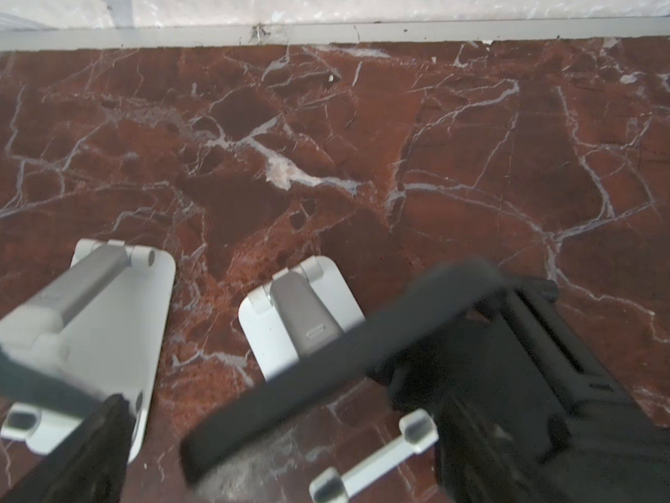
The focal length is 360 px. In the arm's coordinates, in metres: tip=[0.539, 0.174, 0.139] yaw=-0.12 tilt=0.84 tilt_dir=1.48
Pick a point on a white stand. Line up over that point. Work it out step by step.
White stand: pixel (87, 331)
Spot straight below the gripper: (292, 382)
Offset right in the image ≈ -0.122 m
Offset up in the image ≈ 0.026 m
Image right, in the arm's axes = (cos(yaw), sin(yaw)) = (cos(-0.12), sin(-0.12)) = (0.993, -0.120)
Image up, in the arm's axes = (-sin(yaw), cos(yaw)) = (0.120, 0.993)
Move = offset right * image right + offset up * image up = -0.122 * (0.993, -0.120) + 0.026 * (0.120, 0.993) = (-0.118, 0.040) m
Goal = tip + move = (0.539, 0.174) + (-0.118, 0.040) = (0.421, 0.214) m
Length of the move = sqrt((-0.118)^2 + 0.040^2) = 0.125 m
Lined up before the move (within 0.02 m)? 0.125 >= 0.02, so no
